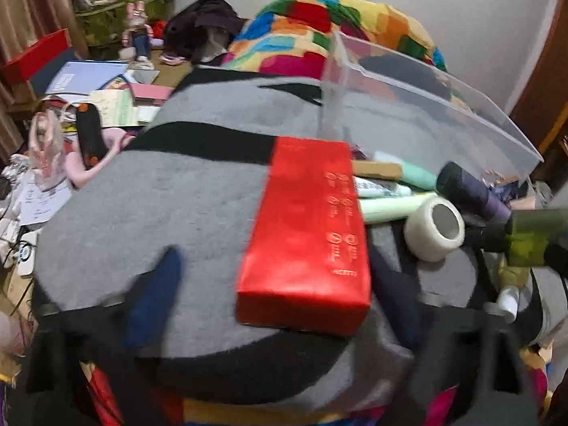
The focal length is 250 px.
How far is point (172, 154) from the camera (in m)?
0.17
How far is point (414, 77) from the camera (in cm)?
27.3
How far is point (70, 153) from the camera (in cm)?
44.1
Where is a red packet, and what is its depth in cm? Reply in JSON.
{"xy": [303, 277], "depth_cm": 9.3}
